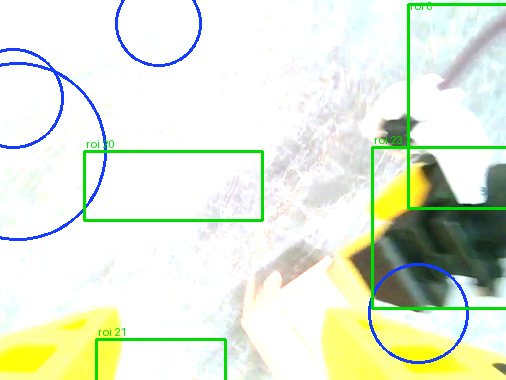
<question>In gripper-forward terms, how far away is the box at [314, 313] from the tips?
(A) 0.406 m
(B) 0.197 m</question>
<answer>(B) 0.197 m</answer>
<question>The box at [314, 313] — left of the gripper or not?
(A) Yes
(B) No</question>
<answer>(B) No</answer>
